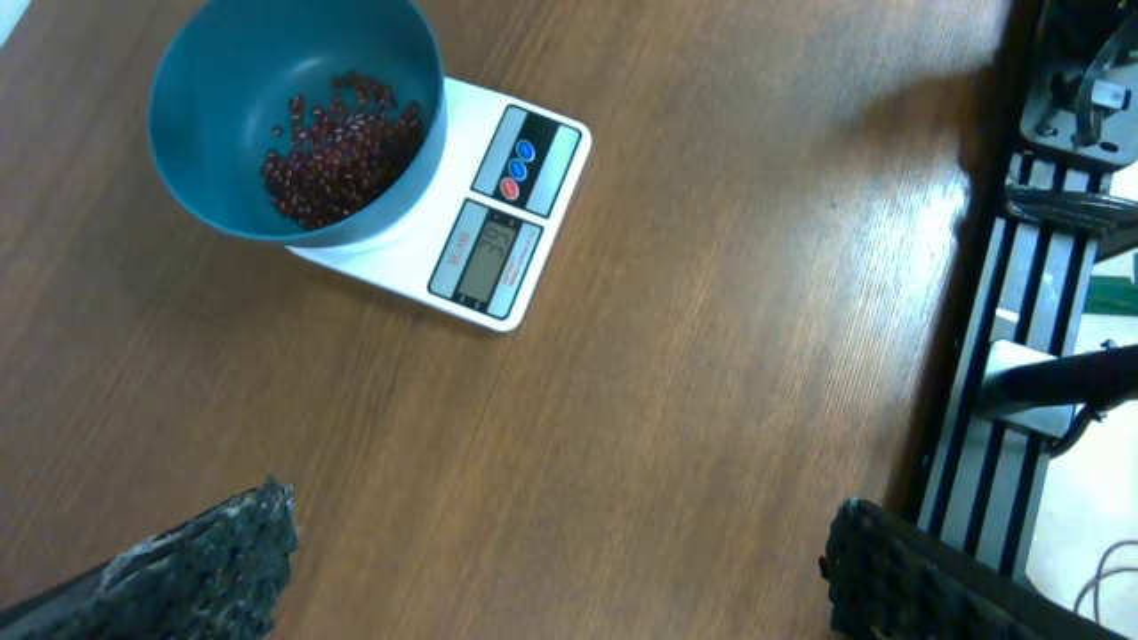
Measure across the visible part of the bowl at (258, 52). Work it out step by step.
Actual size ≈ 16.7 cm
Edge pixels: (148, 123), (445, 123)
Apparent size = 445 − 148 = 297 px
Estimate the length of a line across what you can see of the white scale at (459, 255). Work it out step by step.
Actual size ≈ 15.2 cm
Edge pixels: (403, 294), (482, 89)
Apparent size = √((482 − 403)² + (294 − 89)²) = 220 px
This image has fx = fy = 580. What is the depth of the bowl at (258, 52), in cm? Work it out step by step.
Depth = focal length × actual size / apparent size = 580 × 16.7 / 297 = 32.6 cm
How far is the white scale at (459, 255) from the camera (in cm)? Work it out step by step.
Depth = focal length × actual size / apparent size = 580 × 15.2 / 220 = 40.1 cm
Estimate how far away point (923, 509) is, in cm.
32.6
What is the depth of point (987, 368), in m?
0.334
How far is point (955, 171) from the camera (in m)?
0.387
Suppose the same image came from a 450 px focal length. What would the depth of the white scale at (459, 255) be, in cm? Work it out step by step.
Depth = focal length × actual size / apparent size = 450 × 15.2 / 220 = 31.1 cm
